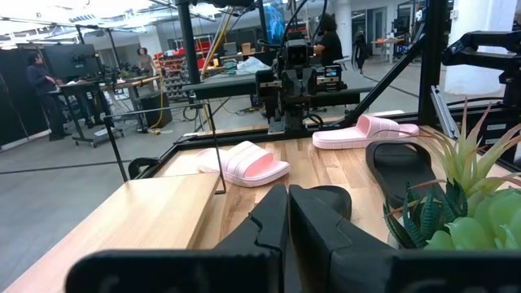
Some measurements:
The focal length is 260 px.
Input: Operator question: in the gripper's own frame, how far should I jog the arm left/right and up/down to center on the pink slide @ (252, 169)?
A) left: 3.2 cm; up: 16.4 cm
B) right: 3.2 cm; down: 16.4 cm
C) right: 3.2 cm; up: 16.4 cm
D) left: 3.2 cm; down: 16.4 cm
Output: D
